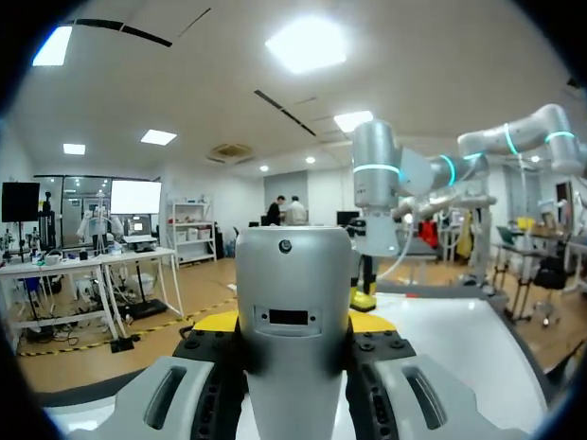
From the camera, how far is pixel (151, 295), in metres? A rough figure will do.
Roughly 2.15 m.
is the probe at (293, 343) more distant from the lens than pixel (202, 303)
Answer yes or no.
No.
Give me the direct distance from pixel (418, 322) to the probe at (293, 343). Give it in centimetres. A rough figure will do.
Roughly 46 cm.
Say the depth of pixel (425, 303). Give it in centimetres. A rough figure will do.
Roughly 45 cm.
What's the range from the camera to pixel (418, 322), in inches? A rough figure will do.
Roughly 14 in.
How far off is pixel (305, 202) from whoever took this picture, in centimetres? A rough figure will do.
Roughly 566 cm.
